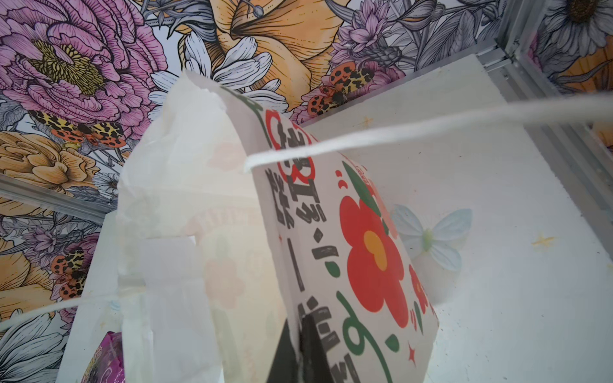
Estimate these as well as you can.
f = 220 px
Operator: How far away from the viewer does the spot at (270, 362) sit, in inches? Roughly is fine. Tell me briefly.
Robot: The spot at (270, 362) lies at roughly 7 inches from the camera.
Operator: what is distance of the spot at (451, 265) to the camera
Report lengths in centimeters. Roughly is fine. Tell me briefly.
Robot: The distance from the camera to the spot at (451, 265) is 30 centimeters.
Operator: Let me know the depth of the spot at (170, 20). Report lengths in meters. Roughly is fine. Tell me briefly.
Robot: The z-distance from the camera to the spot at (170, 20) is 0.34 meters.
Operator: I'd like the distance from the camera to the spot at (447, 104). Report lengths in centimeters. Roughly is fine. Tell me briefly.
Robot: The camera is separated from the spot at (447, 104) by 39 centimeters.
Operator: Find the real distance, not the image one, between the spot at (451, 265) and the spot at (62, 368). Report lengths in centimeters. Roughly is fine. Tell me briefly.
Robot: Between the spot at (451, 265) and the spot at (62, 368), the distance is 95 centimeters.
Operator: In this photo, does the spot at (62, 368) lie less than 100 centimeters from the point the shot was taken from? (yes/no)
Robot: Yes.
